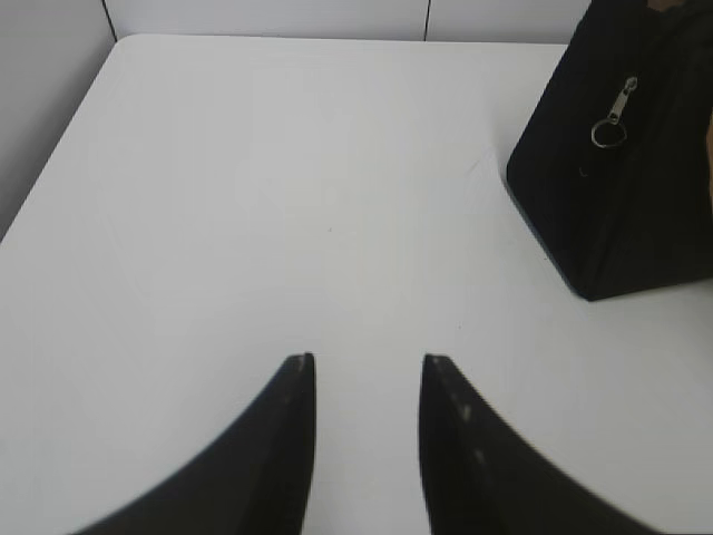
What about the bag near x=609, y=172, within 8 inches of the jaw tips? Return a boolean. false
